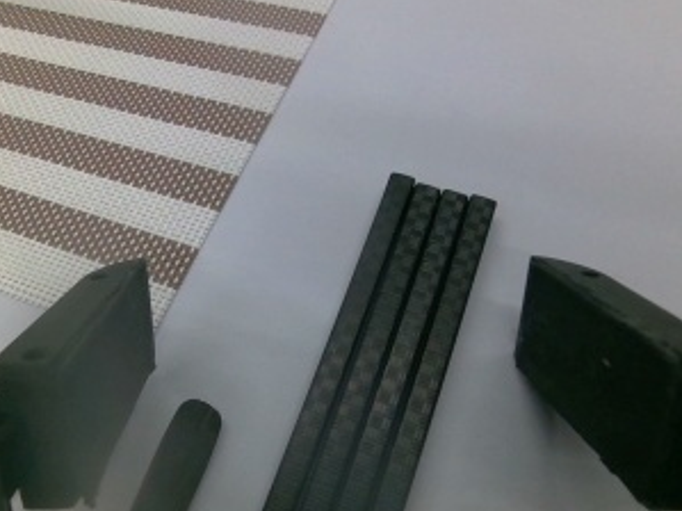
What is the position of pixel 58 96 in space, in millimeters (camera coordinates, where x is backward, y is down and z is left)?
(-141, -48, 86)

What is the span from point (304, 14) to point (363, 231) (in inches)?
3.27

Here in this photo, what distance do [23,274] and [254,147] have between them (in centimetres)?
6.6

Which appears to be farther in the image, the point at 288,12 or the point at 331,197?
the point at 288,12

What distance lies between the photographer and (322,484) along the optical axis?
0.089 meters

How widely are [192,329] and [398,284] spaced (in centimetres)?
4.6

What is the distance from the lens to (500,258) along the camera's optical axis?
0.385ft

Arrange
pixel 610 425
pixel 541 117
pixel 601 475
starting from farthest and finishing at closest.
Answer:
pixel 541 117
pixel 601 475
pixel 610 425

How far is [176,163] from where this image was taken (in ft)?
0.424

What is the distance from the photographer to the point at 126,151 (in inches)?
5.16

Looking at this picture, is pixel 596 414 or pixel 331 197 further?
pixel 331 197

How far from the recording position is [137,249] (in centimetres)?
11.6

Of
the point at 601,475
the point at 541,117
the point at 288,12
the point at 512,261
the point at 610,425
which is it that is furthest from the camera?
the point at 288,12

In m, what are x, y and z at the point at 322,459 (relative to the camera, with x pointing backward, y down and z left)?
(-0.091, 0.037, 0.004)

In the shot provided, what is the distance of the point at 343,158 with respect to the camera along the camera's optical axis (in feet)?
0.427

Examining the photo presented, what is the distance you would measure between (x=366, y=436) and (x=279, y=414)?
18 mm

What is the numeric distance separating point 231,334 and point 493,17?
0.413 ft

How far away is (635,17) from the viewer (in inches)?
6.19

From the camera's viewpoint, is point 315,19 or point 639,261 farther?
point 315,19

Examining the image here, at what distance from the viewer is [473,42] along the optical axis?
5.98 inches

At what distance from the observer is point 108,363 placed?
0.065 m

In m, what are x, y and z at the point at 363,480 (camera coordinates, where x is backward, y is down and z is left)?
(-0.090, 0.040, -0.004)

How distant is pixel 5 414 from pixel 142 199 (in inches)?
3.15
